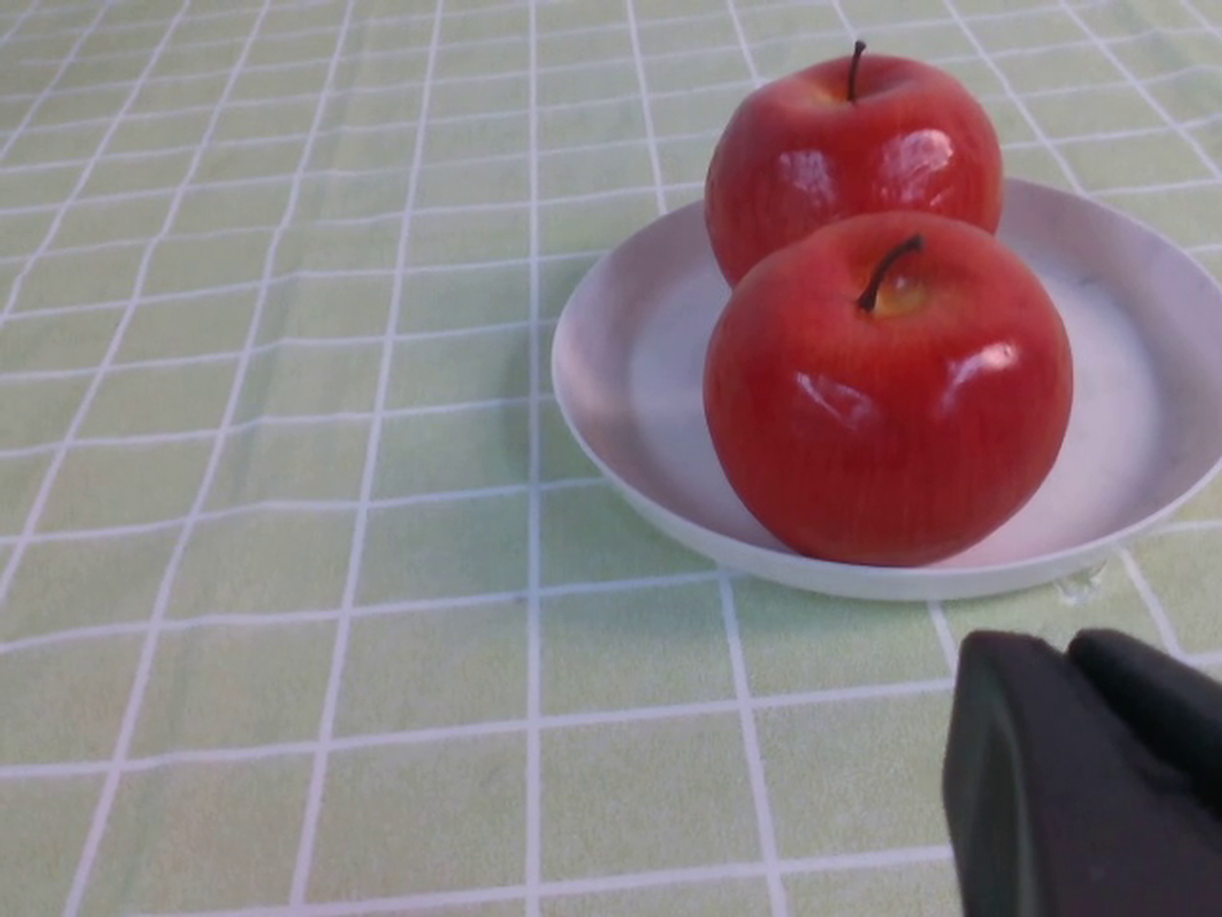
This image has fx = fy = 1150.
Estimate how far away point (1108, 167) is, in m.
0.403
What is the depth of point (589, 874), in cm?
23.0
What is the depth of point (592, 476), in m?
0.315
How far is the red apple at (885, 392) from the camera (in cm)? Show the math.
Real span ≈ 7.8 cm
Edge pixels: (726, 472), (1054, 308)
Span in pixels = √((1054 - 726)² + (472 - 308)²) = 367 px
Distance from the camera = focal length · real span / span in pixels = 1150 · 7.8 / 367 = 24.4 cm
